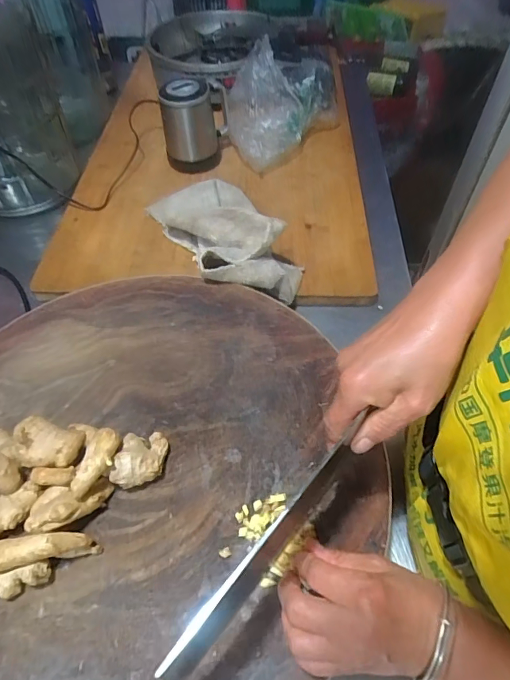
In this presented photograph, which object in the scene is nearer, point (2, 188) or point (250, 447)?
point (250, 447)

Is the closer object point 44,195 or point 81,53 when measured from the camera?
point 44,195

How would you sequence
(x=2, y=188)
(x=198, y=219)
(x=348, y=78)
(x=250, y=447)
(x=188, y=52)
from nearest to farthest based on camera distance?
(x=250, y=447), (x=198, y=219), (x=2, y=188), (x=188, y=52), (x=348, y=78)

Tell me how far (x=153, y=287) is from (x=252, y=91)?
1.653 ft

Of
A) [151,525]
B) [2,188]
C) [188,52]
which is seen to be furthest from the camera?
[188,52]

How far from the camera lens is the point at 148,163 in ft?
2.608

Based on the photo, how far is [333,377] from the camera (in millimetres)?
468

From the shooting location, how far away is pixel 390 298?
63.5 centimetres

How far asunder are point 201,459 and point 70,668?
0.182 metres

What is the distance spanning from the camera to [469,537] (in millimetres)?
274

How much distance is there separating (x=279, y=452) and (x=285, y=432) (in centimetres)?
2.2

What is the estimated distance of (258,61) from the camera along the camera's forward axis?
815mm

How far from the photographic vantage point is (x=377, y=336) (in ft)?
1.019

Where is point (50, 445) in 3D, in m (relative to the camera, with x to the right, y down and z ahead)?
(-0.183, 0.095, 0.392)

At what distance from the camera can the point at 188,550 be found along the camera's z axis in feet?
1.227

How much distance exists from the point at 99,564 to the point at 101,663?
6.8 cm

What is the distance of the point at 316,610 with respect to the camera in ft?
0.971

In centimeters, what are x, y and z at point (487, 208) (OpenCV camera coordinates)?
(17.0, -9.6, 32.0)

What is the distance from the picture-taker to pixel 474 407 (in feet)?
0.847

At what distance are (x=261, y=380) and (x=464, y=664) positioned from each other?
0.281 m

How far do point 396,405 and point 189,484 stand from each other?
21.0 cm

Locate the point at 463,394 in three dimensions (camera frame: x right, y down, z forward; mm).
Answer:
(126, 33, 264)

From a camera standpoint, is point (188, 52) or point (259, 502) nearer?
point (259, 502)
